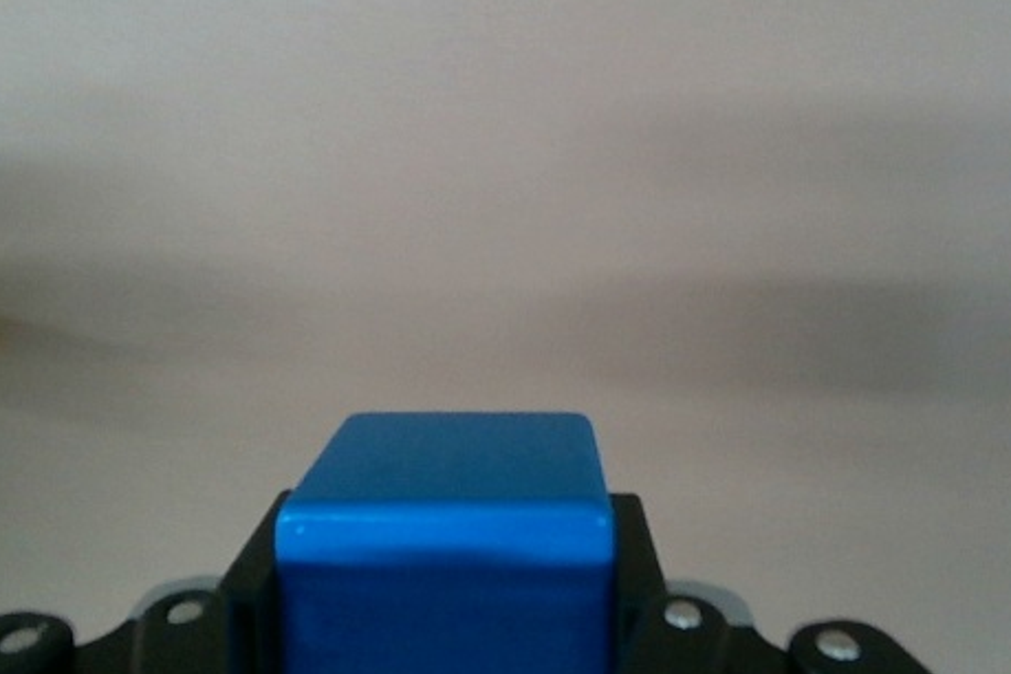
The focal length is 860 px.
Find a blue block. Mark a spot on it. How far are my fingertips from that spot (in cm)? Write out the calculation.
Where the fingertips would meet: pixel (464, 540), depth ≈ 16.4 cm
Blue block: pixel (441, 578), depth ≈ 12.5 cm
Ahead = object depth - fingertip depth = 12.5 - 16.4 = -3.9 cm
Right of the fingertips ≈ -0.1 cm
Down from the fingertips ≈ -0.9 cm
Total distance = √(ahead² + right² + down²) = √((-3.9)² + (-0.1)² + (-0.9)²) = 4.0 cm
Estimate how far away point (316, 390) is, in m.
0.435
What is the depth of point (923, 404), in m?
0.400
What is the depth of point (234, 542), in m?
0.464
